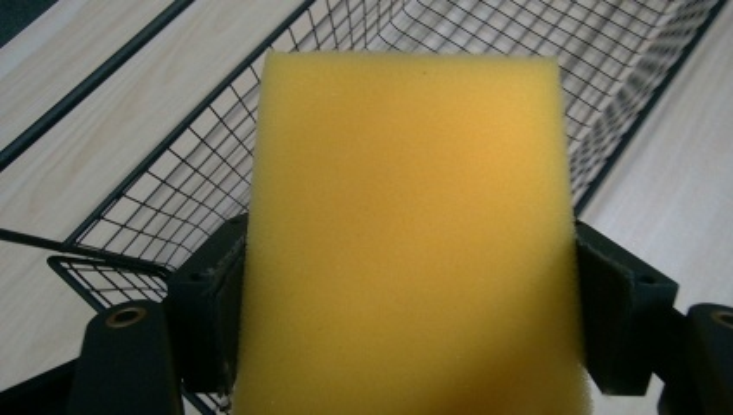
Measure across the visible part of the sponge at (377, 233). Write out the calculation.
Physical span ≈ 6.6 cm
Edges: (248, 233), (573, 233)
Span in the image = 573 - 248 = 325 px
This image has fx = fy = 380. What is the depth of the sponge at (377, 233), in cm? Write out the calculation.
Depth = focal length × physical span / span in the image = 380 × 6.6 / 325 = 7.7 cm
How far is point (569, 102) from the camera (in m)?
0.237
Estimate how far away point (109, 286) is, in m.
0.217
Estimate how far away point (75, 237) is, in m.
0.143
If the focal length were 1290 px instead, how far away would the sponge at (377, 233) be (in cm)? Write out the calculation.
Depth = focal length × physical span / span in the image = 1290 × 6.6 / 325 = 26.2 cm
